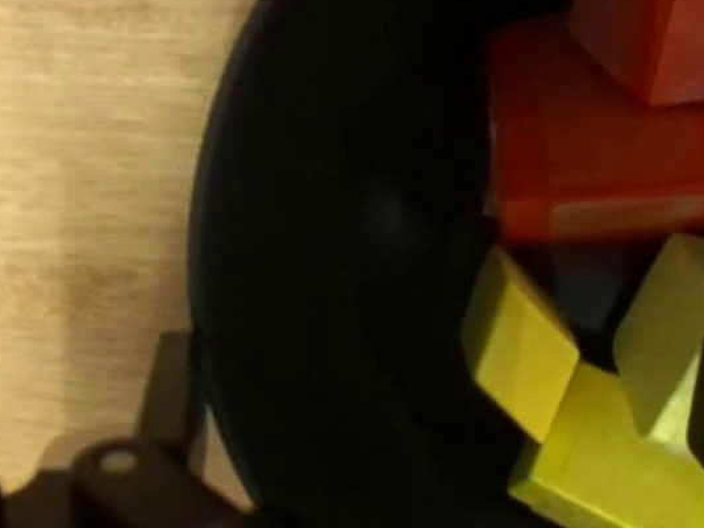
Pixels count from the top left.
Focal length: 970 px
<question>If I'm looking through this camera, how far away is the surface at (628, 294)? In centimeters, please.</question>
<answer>20.8 centimeters</answer>
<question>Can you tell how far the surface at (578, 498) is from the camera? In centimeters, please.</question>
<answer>18.7 centimeters</answer>
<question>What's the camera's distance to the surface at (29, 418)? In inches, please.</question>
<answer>8.4 inches</answer>
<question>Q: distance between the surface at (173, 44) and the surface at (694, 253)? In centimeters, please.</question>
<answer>10.7 centimeters</answer>
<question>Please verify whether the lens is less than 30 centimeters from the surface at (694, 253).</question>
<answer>Yes</answer>
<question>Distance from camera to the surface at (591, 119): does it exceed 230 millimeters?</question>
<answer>No</answer>
